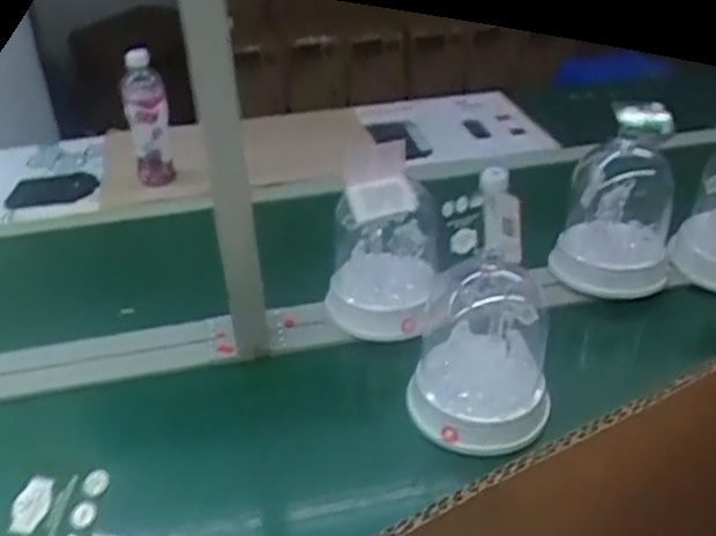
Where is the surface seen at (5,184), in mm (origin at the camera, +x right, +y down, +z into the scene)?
(-629, -149, 1342)

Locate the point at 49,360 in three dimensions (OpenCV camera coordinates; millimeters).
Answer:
(-399, 120, 972)

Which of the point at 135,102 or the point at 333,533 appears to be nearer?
the point at 333,533

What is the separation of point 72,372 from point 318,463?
363 millimetres

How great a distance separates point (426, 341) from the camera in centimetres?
87.0

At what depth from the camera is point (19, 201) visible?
1.269 m

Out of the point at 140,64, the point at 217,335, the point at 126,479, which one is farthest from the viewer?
the point at 140,64

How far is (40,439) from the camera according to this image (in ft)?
3.333

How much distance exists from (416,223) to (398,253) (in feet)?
0.196

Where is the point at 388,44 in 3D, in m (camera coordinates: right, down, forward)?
(0.110, -0.800, 2.693)

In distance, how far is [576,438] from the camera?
0.309m

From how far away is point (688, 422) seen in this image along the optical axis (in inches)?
13.74

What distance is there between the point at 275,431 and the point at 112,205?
0.642m

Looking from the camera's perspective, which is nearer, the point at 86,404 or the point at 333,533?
the point at 86,404

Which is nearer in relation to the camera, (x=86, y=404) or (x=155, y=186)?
(x=86, y=404)

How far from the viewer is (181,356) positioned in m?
0.968

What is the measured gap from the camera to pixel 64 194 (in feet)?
4.233

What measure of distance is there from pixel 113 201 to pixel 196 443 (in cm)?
59.6

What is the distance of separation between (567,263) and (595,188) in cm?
11.2

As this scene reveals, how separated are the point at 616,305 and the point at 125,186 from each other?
90.7 centimetres

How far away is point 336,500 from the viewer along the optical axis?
1.121 m

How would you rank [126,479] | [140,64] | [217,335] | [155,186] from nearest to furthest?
1. [217,335]
2. [126,479]
3. [140,64]
4. [155,186]

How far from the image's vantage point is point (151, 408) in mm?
1012
